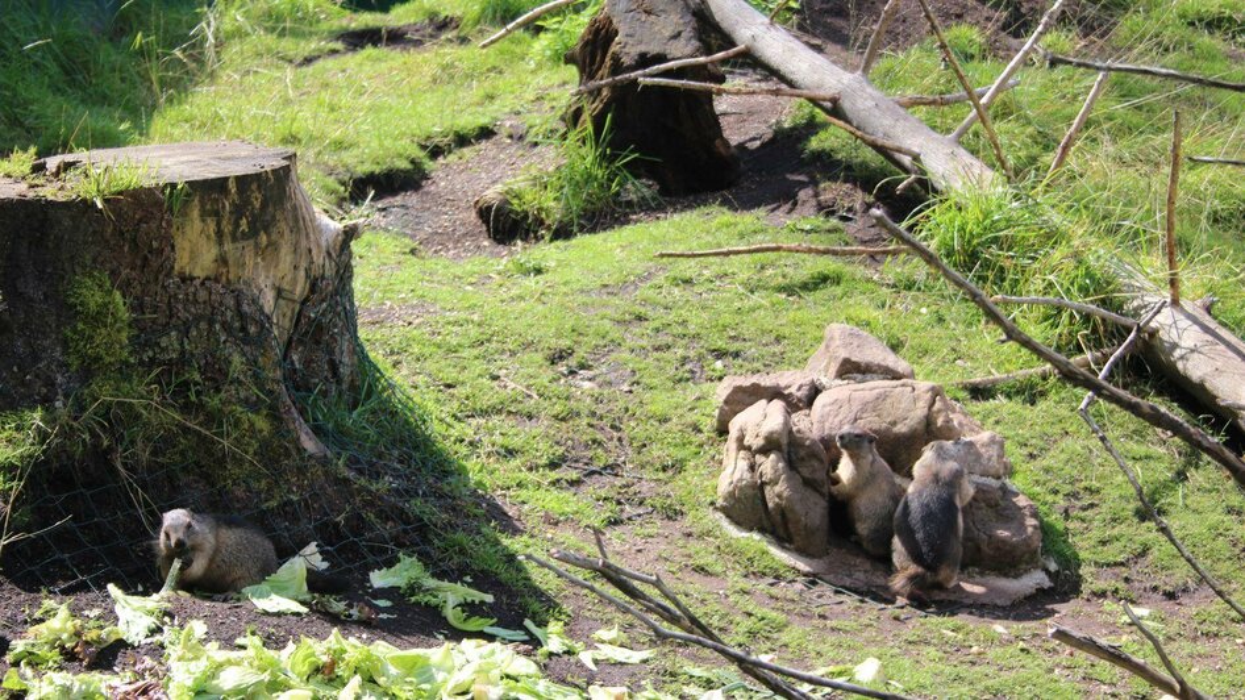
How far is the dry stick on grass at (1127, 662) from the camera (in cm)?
332.4
